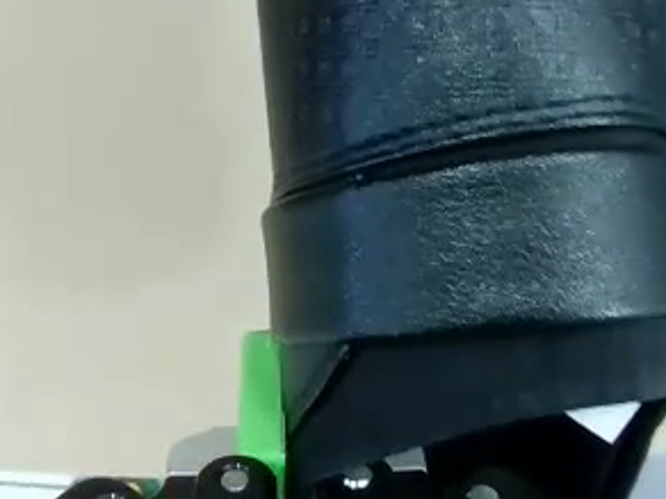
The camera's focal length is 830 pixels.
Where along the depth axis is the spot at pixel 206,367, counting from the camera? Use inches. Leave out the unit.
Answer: 15.0
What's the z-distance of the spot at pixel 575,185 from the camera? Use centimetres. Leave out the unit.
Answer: 8.9
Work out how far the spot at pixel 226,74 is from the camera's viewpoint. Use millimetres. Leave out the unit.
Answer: 305
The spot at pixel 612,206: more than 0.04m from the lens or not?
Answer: yes
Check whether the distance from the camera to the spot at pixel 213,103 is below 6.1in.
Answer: no
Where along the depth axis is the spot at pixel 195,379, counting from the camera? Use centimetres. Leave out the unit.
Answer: 38.4
